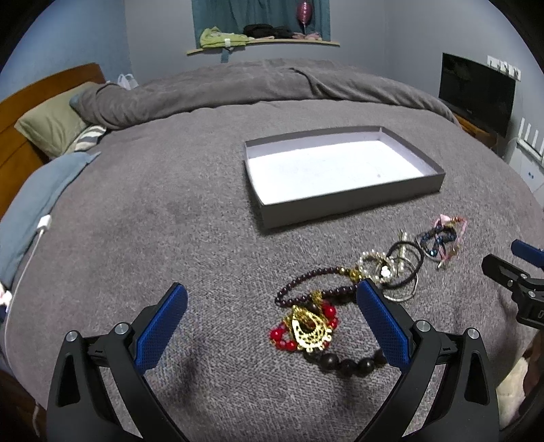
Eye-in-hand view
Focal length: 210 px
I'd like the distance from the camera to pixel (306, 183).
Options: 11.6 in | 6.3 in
11.6 in
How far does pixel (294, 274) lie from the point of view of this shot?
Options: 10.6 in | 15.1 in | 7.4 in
7.4 in
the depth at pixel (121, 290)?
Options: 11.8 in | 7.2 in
7.2 in
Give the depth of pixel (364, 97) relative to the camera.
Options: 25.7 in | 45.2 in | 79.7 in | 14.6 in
25.7 in
